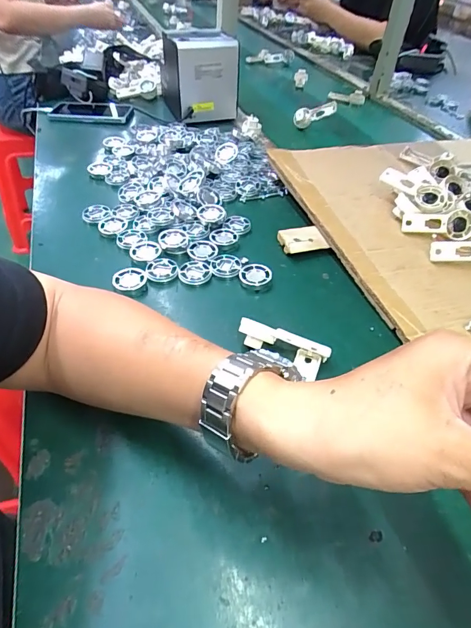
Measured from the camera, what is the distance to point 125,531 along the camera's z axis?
288 mm

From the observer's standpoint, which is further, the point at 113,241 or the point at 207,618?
the point at 113,241

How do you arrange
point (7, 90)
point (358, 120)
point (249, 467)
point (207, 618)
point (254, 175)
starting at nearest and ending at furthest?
point (207, 618)
point (249, 467)
point (254, 175)
point (358, 120)
point (7, 90)

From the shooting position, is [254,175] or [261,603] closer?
[261,603]

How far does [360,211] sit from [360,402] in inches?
17.44

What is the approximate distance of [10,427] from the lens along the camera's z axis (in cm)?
69.6

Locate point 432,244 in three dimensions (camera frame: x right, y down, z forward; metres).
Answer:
(0.245, -0.087, 0.494)

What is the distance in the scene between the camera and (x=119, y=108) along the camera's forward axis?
2.865 feet

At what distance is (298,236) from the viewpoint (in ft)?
1.743

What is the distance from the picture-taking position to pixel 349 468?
0.587ft

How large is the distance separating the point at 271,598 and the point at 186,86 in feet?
2.895

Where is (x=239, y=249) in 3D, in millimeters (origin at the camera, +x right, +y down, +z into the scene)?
(6, -86, 527)

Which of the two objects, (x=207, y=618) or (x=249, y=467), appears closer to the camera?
(x=207, y=618)

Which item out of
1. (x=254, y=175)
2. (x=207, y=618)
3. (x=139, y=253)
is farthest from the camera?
(x=254, y=175)

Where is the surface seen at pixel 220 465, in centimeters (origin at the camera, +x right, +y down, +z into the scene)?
(-1.2, 12.5, 32.9)

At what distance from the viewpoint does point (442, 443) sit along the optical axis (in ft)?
0.548

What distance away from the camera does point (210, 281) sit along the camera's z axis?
1.578 feet

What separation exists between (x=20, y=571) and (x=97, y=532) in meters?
0.051

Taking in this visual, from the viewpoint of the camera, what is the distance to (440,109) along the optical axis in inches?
41.86

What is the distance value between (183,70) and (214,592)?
85.1 centimetres

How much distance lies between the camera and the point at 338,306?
46.9 cm

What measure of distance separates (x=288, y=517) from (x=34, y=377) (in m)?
0.224

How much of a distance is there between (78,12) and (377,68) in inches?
35.02
